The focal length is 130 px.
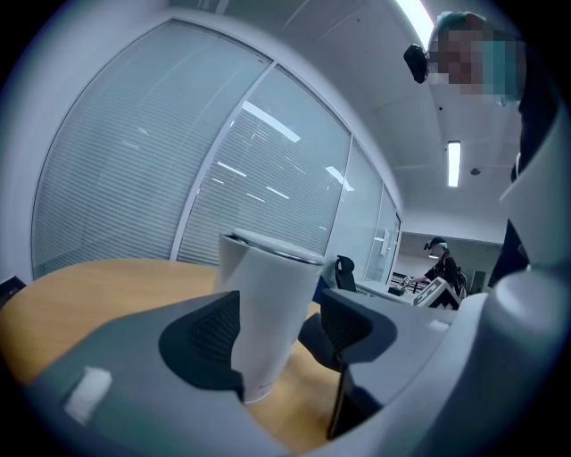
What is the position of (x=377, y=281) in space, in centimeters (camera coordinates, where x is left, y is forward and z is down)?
(-171.3, 211.9, 101.1)

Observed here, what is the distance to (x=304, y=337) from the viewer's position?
0.595ft

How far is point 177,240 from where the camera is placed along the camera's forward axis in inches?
21.90

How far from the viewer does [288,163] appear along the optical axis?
88.7 cm

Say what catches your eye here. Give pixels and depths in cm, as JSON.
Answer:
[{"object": "kettle", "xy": [267, 307], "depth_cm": 12.7}]

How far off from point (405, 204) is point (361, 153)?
2.98 m

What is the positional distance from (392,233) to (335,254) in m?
2.23

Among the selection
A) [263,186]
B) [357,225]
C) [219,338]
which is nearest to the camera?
[219,338]

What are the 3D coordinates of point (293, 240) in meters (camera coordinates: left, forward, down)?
(-0.055, 0.968, 0.096)

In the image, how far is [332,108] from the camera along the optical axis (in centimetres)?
108.0

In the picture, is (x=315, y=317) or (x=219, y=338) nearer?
(x=219, y=338)

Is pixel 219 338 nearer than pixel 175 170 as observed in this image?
Yes

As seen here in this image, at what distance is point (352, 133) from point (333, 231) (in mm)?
1211

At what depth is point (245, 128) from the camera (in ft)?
2.28

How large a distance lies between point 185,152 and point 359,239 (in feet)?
5.98

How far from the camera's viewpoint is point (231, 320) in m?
0.07

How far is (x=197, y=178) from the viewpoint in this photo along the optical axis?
583mm

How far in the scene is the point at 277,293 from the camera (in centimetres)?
13.0
